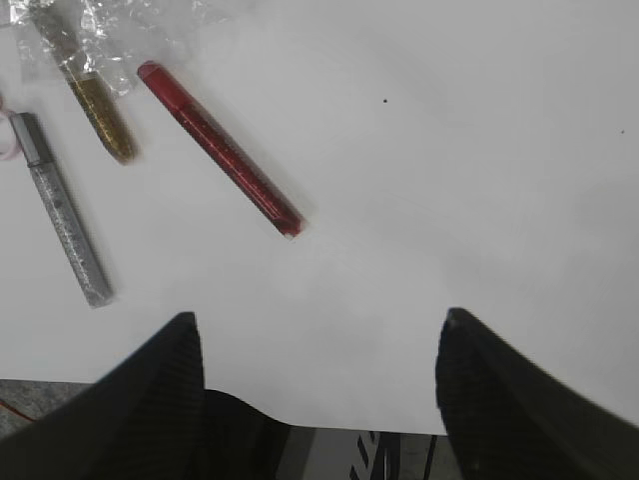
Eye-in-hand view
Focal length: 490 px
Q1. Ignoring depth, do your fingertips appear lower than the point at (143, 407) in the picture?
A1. No.

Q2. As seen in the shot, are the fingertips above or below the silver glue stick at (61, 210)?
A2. In the shot, the fingertips are below the silver glue stick at (61, 210).

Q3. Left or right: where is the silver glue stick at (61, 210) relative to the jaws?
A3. Easy: left.

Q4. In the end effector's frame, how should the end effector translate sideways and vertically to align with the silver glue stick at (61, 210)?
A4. Go 6.2 in to the left and 1.9 in down.

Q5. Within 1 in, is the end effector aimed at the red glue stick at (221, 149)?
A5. No.

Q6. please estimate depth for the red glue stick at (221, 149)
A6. Its depth is about 11.1 in.

